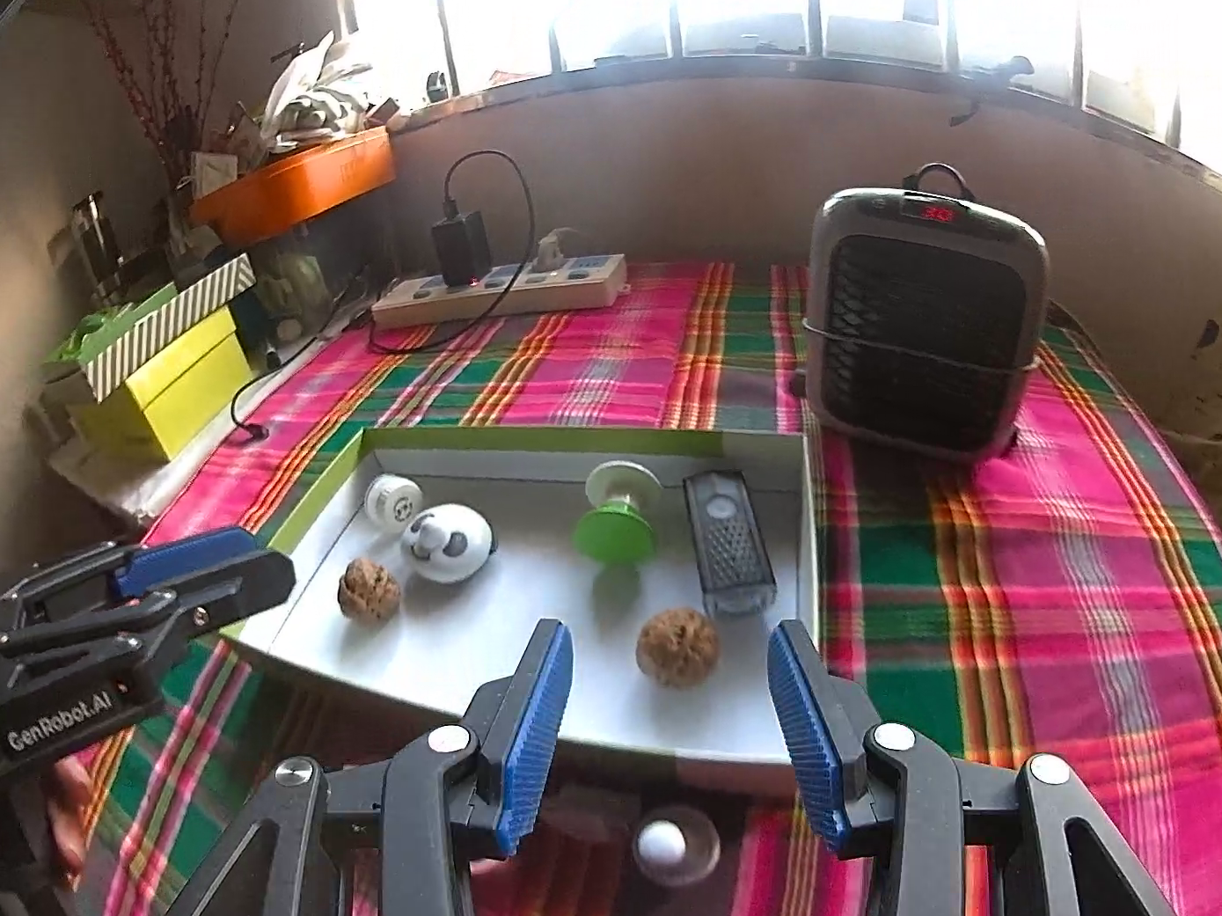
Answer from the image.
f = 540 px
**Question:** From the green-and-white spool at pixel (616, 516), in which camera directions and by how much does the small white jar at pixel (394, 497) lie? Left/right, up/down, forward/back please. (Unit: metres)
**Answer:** left 0.112 meters, up 0.007 meters, forward 0.032 meters

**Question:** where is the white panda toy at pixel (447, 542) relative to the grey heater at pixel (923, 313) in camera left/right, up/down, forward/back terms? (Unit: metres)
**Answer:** left 0.209 meters, down 0.101 meters, forward 0.008 meters

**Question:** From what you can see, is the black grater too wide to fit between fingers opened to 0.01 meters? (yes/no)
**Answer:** yes

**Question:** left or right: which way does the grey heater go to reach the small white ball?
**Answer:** left

